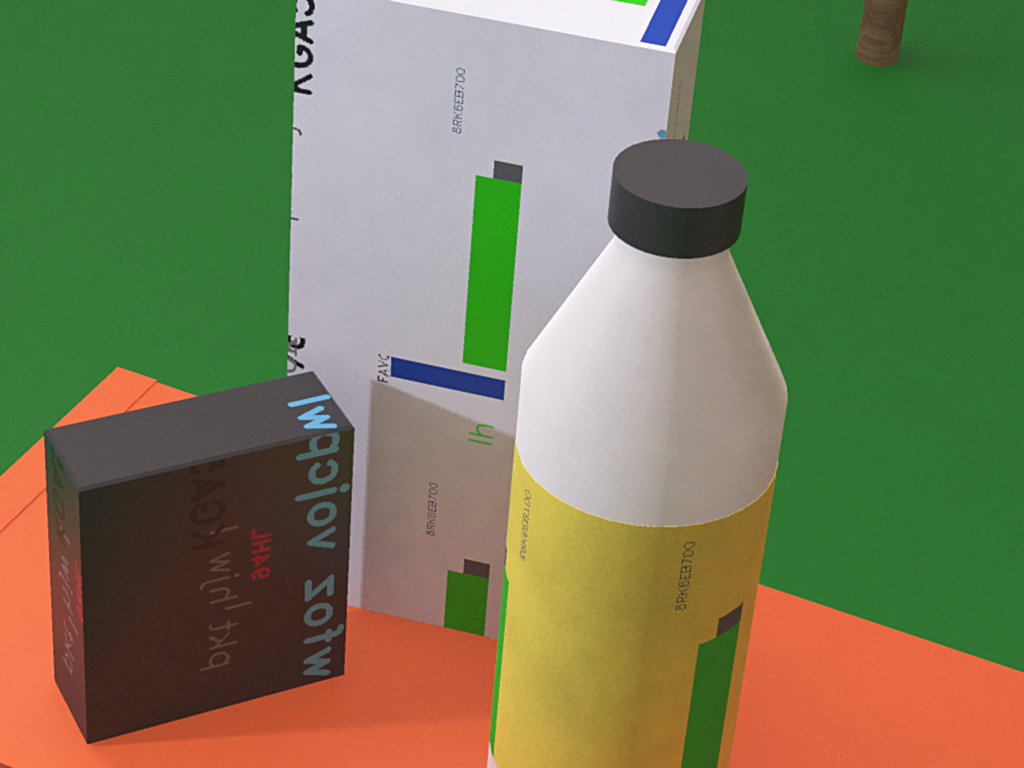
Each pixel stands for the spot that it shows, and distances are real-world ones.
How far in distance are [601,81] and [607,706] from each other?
5.89 inches

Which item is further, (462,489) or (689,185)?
(462,489)

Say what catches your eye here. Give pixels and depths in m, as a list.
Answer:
- box (198, 553): 0.655 m

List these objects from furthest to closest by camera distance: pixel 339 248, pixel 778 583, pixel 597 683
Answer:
1. pixel 778 583
2. pixel 339 248
3. pixel 597 683

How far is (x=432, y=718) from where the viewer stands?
0.693 metres

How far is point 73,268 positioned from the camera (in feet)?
4.688

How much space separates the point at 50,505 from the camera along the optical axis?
0.656 meters

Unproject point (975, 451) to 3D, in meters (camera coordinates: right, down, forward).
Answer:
(0.242, 0.035, 1.346)

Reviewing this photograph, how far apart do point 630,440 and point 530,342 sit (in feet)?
0.298

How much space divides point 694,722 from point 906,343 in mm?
822

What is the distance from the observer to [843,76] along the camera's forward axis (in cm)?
167.7

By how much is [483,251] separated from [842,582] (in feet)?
2.087

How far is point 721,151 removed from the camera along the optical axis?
0.579 metres

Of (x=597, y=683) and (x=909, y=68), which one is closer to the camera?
(x=597, y=683)

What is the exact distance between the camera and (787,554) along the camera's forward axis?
1.265m

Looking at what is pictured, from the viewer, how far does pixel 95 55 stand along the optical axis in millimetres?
1630

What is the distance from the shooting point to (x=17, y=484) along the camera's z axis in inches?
30.02

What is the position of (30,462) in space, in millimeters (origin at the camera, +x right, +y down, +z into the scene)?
(-144, 23, 772)
